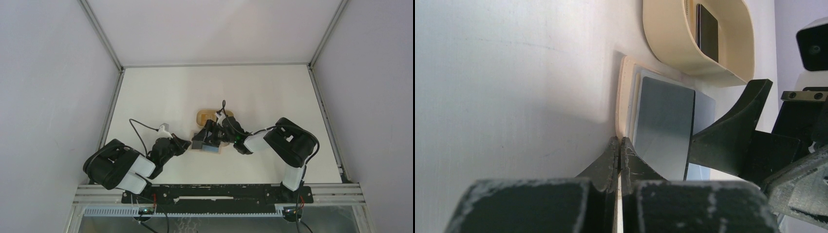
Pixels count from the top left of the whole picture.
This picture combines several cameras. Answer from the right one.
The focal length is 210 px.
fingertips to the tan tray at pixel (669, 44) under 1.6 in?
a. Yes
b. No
b.
